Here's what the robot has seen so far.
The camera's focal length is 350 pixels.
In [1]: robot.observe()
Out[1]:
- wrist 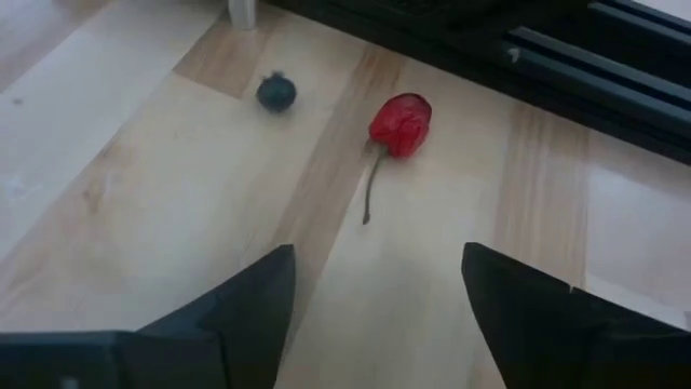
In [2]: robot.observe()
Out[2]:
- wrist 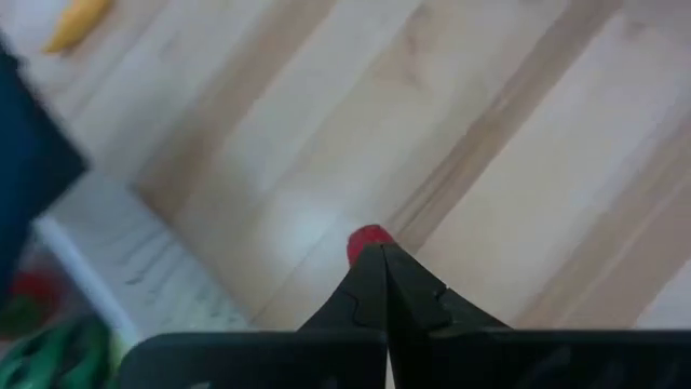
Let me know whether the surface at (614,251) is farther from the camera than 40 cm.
no
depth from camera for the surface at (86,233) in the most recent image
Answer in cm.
14.1 cm
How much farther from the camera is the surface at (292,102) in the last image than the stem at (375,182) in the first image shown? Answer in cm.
7.8 cm
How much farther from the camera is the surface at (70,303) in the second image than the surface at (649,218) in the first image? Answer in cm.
6.7 cm
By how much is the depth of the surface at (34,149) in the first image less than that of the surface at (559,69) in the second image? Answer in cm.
5.9 cm
